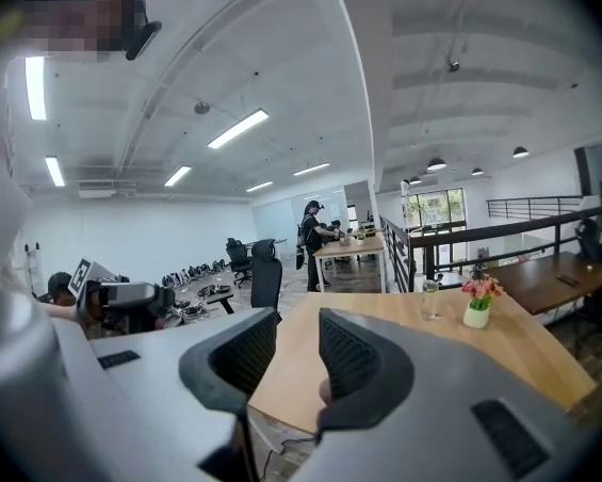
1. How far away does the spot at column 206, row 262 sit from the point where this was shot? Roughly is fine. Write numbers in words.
five hundred fourteen centimetres
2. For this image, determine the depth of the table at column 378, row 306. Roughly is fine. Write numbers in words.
seventy-eight centimetres
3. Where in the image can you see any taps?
not in frame
